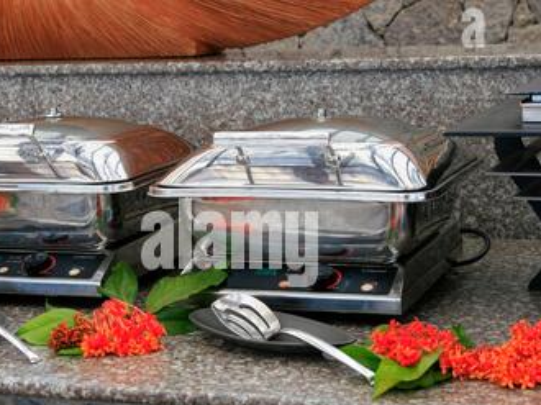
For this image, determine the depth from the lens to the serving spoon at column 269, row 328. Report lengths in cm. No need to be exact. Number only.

302

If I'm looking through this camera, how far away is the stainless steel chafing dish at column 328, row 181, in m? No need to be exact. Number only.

3.13

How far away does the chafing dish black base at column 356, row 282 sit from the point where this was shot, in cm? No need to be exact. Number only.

317

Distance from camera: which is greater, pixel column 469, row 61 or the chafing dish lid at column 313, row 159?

pixel column 469, row 61

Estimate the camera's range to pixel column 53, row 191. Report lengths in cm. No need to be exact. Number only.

328

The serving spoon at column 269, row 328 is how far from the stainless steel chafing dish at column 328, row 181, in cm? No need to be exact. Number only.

26

